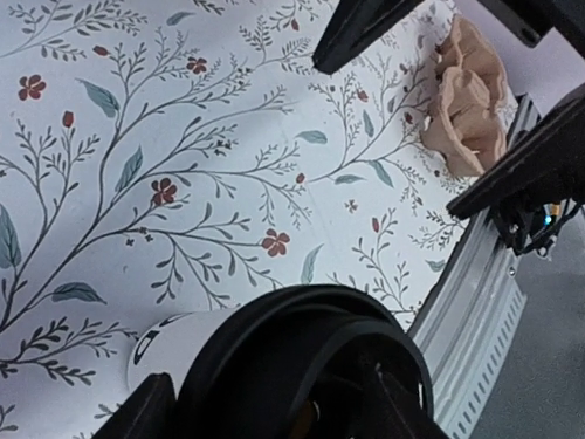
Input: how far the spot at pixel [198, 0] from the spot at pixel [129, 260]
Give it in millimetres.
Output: 185
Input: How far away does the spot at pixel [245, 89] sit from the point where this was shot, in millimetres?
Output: 253
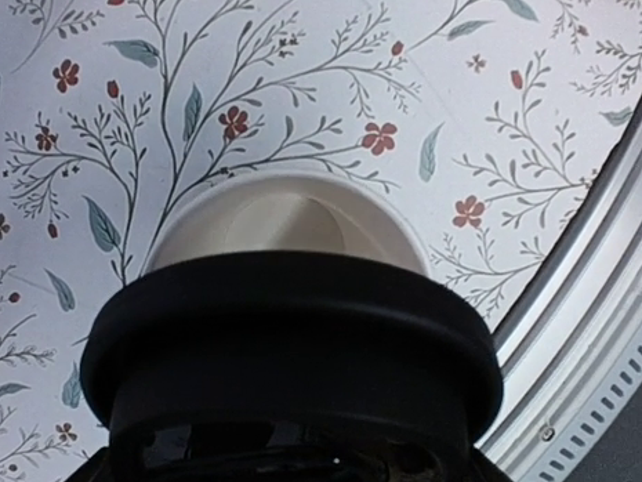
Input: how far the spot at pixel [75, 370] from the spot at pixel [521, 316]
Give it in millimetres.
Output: 263
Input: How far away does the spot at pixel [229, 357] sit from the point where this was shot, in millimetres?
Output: 64
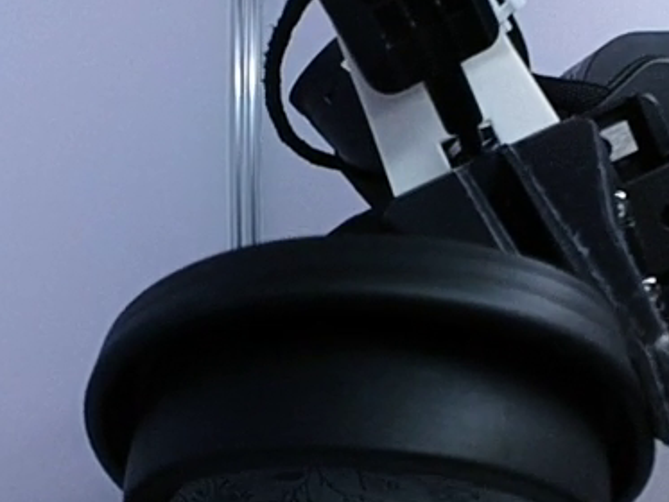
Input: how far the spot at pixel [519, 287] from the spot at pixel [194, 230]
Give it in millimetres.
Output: 753
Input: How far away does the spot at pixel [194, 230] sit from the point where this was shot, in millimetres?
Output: 787
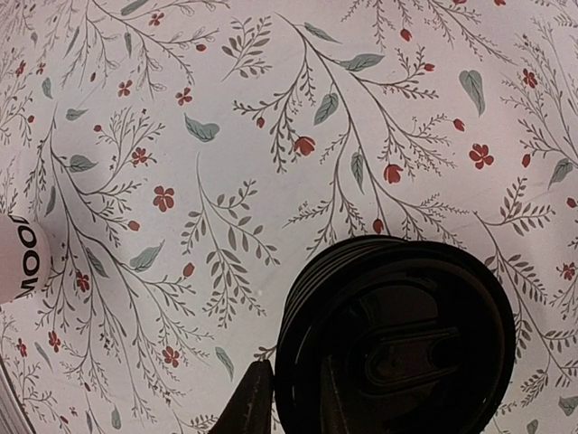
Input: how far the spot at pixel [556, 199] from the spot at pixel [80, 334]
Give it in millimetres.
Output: 360
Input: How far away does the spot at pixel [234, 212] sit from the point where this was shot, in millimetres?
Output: 178
